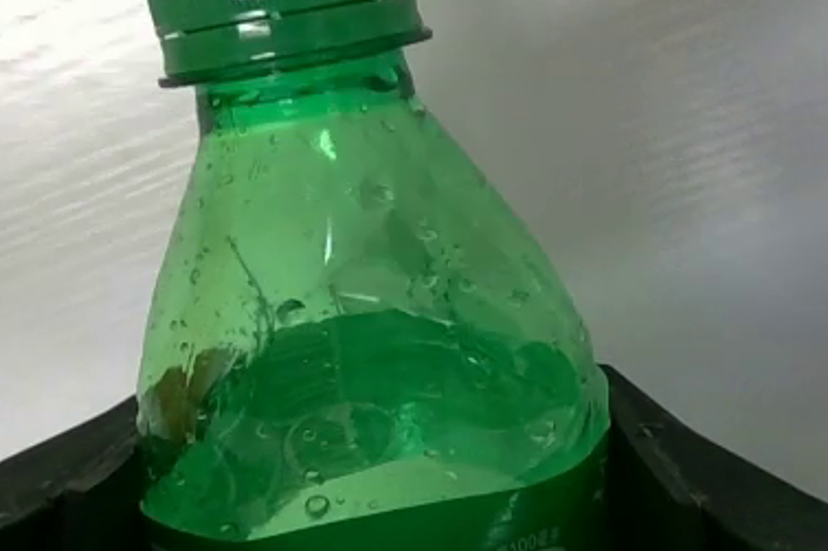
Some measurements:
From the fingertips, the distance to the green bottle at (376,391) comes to 6.1 centimeters.
